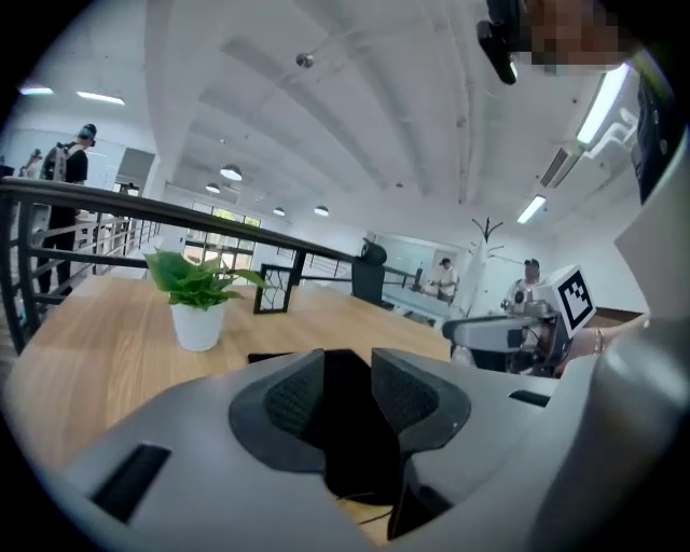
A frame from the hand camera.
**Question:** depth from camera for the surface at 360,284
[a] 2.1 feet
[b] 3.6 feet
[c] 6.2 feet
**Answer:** [b]

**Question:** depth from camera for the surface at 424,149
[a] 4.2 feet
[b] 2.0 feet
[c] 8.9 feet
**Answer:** [c]

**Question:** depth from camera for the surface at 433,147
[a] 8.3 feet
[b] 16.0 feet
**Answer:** [a]

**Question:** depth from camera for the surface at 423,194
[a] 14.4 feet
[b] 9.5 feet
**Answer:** [a]

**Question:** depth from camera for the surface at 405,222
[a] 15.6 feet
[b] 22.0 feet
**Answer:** [a]

